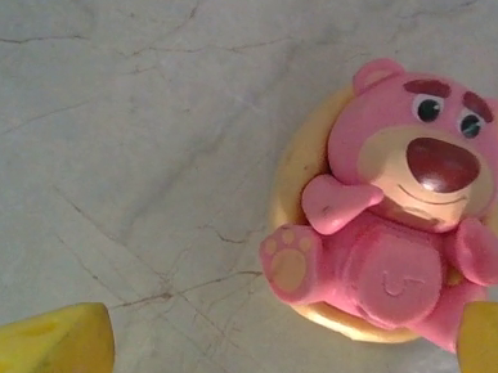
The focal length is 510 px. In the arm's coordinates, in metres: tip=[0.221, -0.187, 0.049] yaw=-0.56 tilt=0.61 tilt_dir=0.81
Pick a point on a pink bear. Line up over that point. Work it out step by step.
Pink bear: at (395, 214)
Where the gripper would land: (266, 300)
Offset right in the image ≈ 0.021 m
Offset up in the image ≈ 0.020 m
Image right, in the arm's axes = (cos(yaw), sin(yaw)) = (cos(-0.56), sin(-0.56)) = (0.847, -0.531)
Image up, in the arm's axes = (-sin(yaw), cos(yaw)) = (0.531, 0.847)
Move = offset right × image right + offset up × image up = 0.021 × (0.847, -0.531) + 0.020 × (0.531, 0.847) = (0.028, 0.006) m
Goal = tip + move = (0.221, -0.187) + (0.028, 0.006) = (0.249, -0.181) m
Length of the move = √(0.028² + 0.006²) = 0.029 m
Lined up already (within 0.02 m)? 0.029 ≥ 0.02, so no
